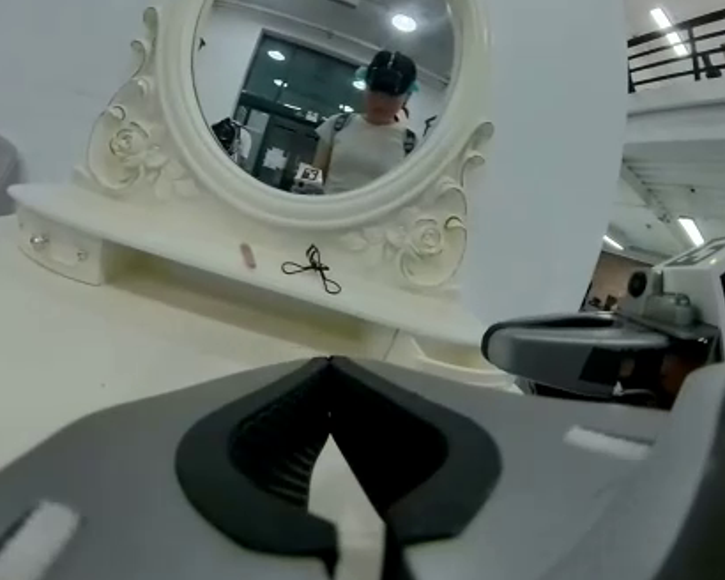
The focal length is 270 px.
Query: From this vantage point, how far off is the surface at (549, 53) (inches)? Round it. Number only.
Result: 15
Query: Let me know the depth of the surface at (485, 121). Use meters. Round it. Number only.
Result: 0.37
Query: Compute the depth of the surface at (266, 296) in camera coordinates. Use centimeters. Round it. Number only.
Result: 40
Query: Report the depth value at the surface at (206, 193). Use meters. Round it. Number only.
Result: 0.33
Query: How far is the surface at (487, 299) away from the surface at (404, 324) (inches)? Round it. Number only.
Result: 12
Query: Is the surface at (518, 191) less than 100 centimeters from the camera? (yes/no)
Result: yes
